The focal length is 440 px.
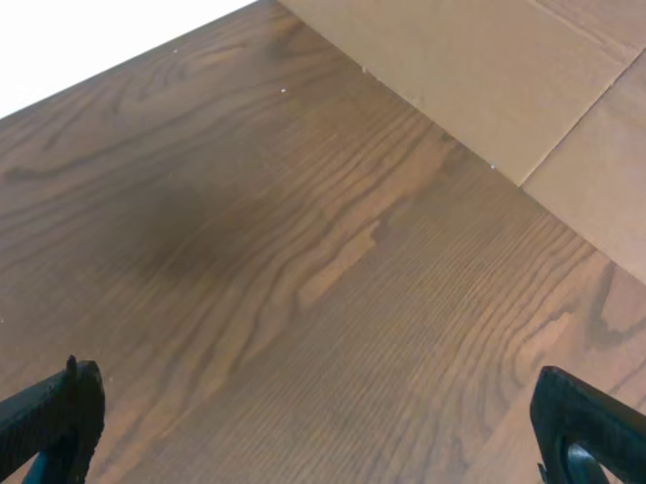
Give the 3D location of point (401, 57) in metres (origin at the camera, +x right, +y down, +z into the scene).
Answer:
(0.090, -0.211, 0.496)

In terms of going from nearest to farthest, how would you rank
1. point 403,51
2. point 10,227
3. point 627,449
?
point 627,449, point 10,227, point 403,51

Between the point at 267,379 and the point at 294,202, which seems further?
the point at 294,202

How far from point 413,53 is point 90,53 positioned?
0.349 metres

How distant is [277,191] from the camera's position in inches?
17.28

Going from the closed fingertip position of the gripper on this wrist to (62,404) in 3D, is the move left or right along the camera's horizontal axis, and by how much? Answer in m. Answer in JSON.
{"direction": "left", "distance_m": 0.047}

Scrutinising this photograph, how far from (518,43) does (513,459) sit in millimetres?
359

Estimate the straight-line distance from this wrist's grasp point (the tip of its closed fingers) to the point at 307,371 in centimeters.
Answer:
27.3

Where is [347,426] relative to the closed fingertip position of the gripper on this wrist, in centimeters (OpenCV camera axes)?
(2.1, 11.1, 24.8)

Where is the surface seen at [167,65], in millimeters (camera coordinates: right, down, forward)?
(-180, -205, 499)

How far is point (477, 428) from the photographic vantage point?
14.07 inches

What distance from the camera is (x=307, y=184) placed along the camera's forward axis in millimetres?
448

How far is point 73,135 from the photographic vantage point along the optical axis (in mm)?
434

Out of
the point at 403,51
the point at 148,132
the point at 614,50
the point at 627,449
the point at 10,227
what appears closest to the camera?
the point at 627,449

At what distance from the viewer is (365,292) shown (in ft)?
1.313

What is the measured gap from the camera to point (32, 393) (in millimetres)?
75

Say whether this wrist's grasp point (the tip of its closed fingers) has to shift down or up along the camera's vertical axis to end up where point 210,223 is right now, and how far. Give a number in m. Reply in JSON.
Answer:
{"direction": "up", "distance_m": 0.052}

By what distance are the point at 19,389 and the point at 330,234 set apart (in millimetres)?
281

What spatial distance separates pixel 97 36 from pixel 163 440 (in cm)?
40.2

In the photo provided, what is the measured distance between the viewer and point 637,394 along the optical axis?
39.4cm

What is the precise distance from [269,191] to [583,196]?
1.039 feet

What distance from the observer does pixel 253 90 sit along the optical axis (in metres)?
0.500

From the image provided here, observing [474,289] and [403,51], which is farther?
[403,51]

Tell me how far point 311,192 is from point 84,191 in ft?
0.711

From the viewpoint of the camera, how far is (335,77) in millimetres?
532

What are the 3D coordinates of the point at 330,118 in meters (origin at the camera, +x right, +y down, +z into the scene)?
(0.008, -0.140, 0.497)
